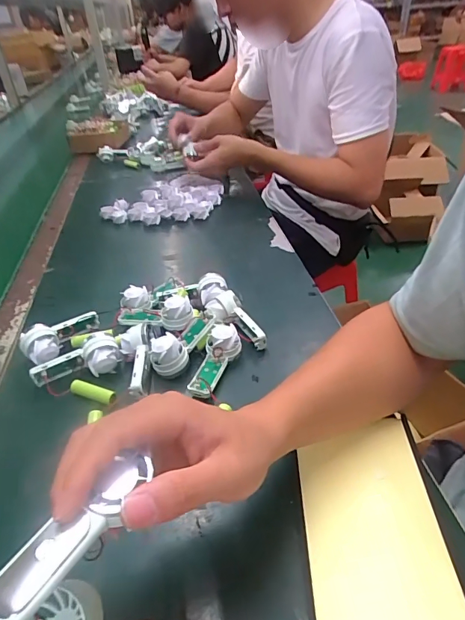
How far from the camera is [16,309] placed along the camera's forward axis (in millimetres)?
580

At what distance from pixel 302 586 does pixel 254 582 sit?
0.034 meters

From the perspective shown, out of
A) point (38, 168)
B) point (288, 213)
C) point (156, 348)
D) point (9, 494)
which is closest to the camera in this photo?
point (9, 494)

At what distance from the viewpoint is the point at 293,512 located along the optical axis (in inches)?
13.28

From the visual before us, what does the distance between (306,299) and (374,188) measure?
374mm

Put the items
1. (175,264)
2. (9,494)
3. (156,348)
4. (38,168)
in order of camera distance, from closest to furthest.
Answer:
1. (9,494)
2. (156,348)
3. (175,264)
4. (38,168)

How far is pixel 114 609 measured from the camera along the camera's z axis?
28.2cm

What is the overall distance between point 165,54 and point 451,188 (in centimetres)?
172.7

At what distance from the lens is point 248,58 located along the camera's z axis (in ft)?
4.405

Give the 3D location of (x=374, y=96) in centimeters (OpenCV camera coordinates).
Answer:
(25.8, -38.6, 76.6)

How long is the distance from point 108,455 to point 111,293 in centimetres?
40.5

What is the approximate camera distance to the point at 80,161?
3.575ft

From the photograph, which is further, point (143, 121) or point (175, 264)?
point (143, 121)

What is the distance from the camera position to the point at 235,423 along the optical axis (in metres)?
0.262

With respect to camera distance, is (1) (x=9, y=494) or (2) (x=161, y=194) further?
(2) (x=161, y=194)

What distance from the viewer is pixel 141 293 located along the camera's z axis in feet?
1.773

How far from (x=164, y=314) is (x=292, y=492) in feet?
0.799

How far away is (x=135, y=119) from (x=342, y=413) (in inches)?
51.16

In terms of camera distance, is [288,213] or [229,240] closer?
[229,240]

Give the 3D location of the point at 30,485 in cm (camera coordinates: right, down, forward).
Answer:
(-17.7, 15.4, 37.1)

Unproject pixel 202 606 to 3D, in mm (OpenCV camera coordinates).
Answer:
(-21, 203, 290)

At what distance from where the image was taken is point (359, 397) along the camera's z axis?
0.365 m

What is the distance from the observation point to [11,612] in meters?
0.182
